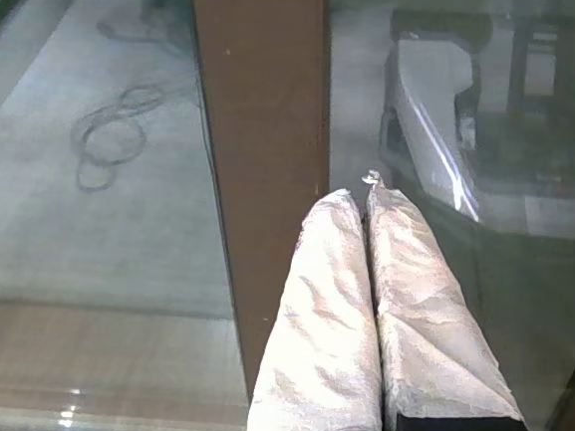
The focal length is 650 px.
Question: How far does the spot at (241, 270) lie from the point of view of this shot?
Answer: Roughly 53.2 centimetres from the viewpoint.

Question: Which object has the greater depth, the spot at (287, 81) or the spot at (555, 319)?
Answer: The farther one is the spot at (555, 319).

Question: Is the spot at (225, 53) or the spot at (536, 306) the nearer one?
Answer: That would be the spot at (225, 53).

